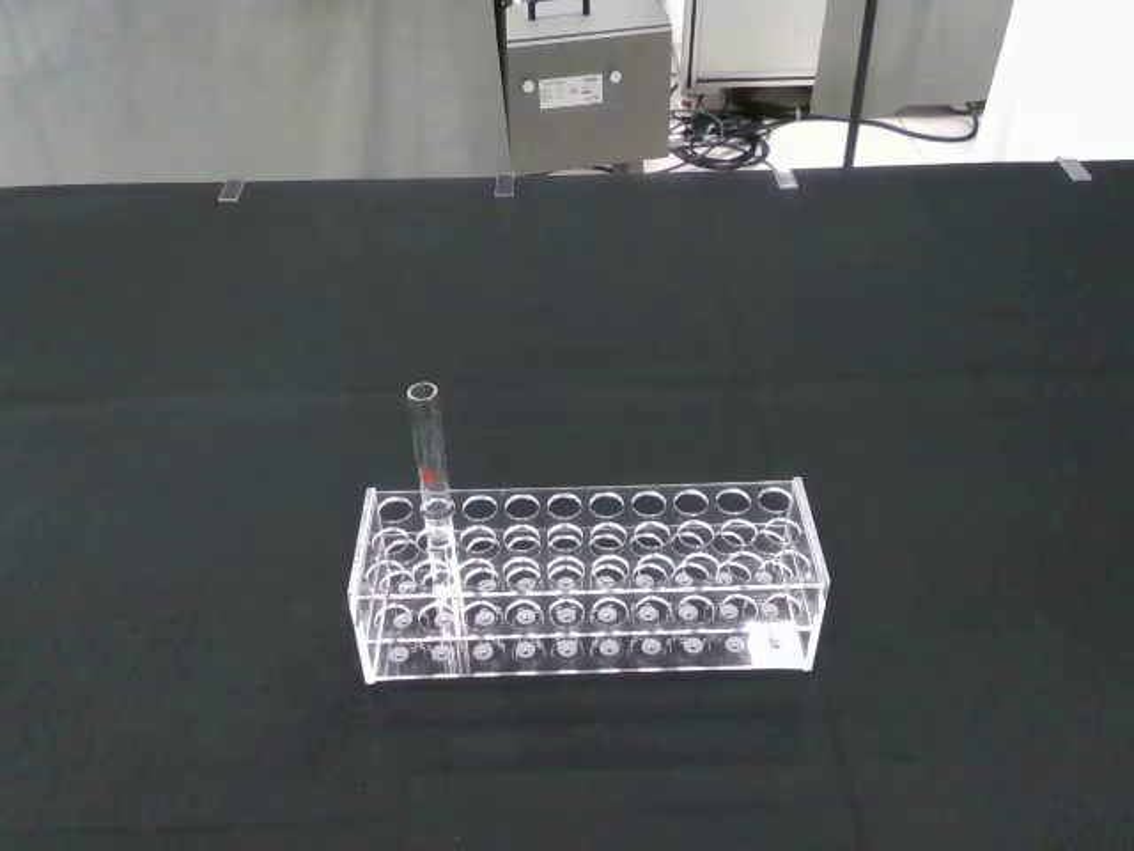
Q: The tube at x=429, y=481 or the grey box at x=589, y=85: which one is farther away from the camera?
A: grey box
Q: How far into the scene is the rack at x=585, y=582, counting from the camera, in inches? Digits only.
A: 23.8
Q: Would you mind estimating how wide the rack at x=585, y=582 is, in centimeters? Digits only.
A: 10.3
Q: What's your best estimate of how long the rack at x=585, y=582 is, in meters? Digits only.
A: 0.250
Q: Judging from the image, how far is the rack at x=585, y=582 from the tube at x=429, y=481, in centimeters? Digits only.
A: 10.4
